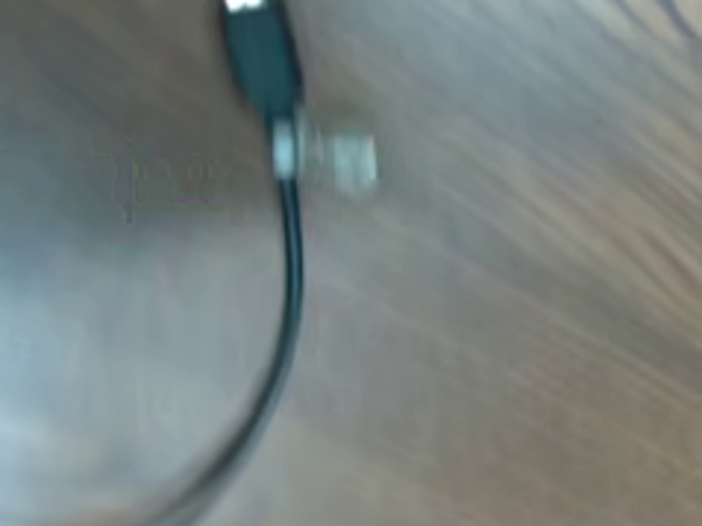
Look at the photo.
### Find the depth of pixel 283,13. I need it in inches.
I'd estimate 7.2 inches.

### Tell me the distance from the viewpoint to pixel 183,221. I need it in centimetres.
Somewhere near 20.0 centimetres.

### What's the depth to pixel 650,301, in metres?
Roughly 0.228 metres.

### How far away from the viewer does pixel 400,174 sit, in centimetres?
Around 20.3 centimetres.

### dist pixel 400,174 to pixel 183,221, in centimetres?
Around 4.6 centimetres.

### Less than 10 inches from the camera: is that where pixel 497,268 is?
yes

